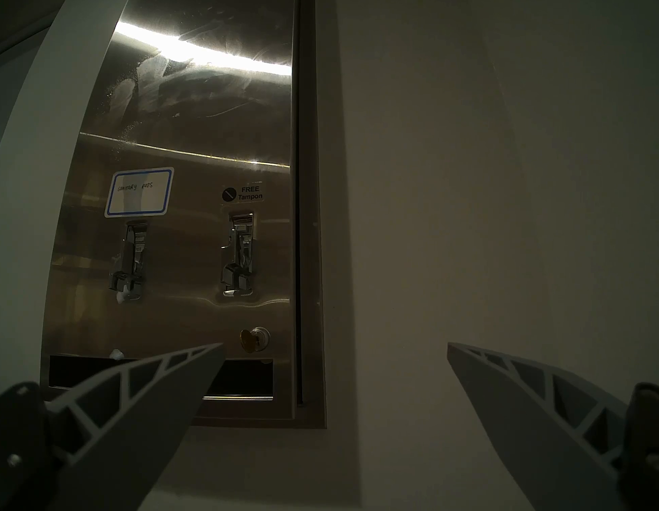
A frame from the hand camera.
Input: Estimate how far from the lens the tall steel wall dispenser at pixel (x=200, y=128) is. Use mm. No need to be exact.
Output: 376 mm
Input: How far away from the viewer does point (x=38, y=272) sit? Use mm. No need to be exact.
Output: 416 mm
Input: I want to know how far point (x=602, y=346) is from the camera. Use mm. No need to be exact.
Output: 312 mm
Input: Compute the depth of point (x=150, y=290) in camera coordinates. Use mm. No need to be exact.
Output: 332 mm
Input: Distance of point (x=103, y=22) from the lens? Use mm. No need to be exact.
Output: 554 mm
